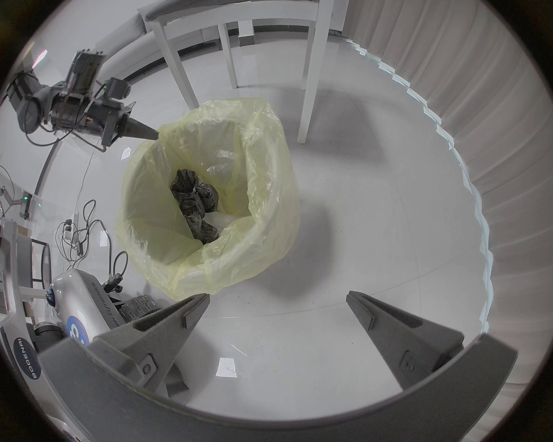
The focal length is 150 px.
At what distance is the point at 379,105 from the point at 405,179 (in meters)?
0.47

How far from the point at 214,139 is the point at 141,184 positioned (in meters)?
0.13

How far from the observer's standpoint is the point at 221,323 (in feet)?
1.07

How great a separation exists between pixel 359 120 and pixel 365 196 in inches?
14.58

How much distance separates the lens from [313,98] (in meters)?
0.30

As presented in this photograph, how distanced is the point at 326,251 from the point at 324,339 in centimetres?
23.6

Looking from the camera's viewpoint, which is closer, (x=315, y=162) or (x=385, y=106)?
(x=315, y=162)

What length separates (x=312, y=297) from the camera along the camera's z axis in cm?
34.5

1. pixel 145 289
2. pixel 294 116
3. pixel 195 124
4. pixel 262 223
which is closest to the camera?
pixel 262 223

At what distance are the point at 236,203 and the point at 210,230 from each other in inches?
3.46

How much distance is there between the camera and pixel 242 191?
296mm

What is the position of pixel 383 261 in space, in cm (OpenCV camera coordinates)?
(30.7, 11.3, 36.3)

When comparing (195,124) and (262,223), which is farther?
(195,124)

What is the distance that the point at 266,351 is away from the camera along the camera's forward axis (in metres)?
0.31

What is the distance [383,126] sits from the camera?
50.0 cm

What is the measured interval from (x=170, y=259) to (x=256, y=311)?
0.917ft

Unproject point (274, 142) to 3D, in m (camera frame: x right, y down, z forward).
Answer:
(-0.001, -0.077, 0.135)

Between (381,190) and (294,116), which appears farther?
(294,116)

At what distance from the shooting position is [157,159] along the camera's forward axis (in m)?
0.18

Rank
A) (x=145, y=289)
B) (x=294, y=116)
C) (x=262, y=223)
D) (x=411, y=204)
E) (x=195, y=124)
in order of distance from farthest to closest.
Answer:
(x=294, y=116) → (x=411, y=204) → (x=145, y=289) → (x=195, y=124) → (x=262, y=223)

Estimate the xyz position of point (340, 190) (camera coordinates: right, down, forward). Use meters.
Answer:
(0.190, -0.092, 0.417)

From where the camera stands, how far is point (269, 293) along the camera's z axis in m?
0.35

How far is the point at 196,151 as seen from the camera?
0.712 ft
